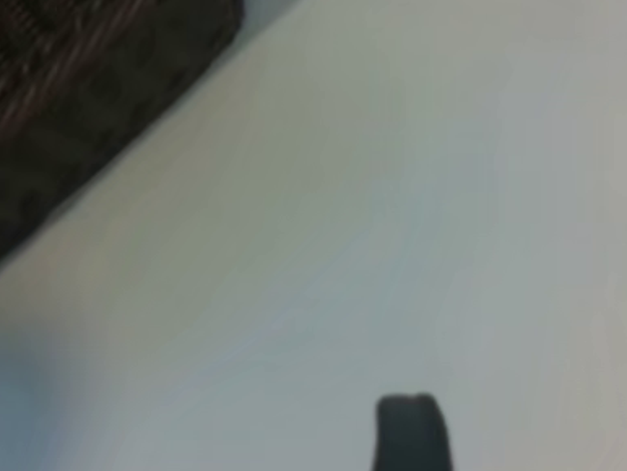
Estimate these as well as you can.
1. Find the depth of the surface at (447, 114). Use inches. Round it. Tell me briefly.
The surface at (447, 114) appears at a camera distance of 15 in.
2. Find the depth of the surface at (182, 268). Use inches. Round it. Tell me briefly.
The surface at (182, 268) appears at a camera distance of 15 in.
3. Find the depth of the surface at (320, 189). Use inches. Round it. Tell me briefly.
The surface at (320, 189) appears at a camera distance of 15 in.
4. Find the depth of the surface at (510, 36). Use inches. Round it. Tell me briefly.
The surface at (510, 36) appears at a camera distance of 15 in.
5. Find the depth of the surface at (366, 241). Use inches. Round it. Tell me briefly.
The surface at (366, 241) appears at a camera distance of 14 in.
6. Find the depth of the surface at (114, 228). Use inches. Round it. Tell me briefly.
The surface at (114, 228) appears at a camera distance of 16 in.
